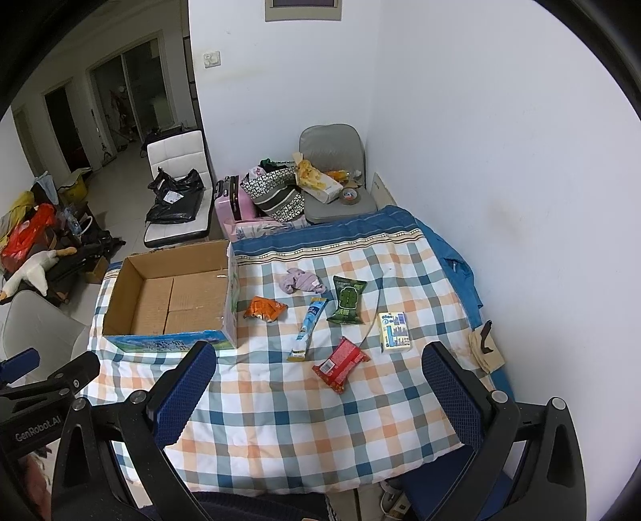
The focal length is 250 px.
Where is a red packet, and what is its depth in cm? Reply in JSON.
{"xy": [340, 363], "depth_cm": 49.1}
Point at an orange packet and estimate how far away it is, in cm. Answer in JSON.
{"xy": [266, 309], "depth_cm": 54.2}
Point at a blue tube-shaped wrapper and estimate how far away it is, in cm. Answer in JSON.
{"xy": [308, 329], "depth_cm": 54.2}
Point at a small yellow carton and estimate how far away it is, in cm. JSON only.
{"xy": [394, 331], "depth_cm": 52.9}
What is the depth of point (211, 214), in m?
1.307
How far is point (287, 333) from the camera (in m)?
0.550
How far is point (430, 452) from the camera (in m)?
0.387
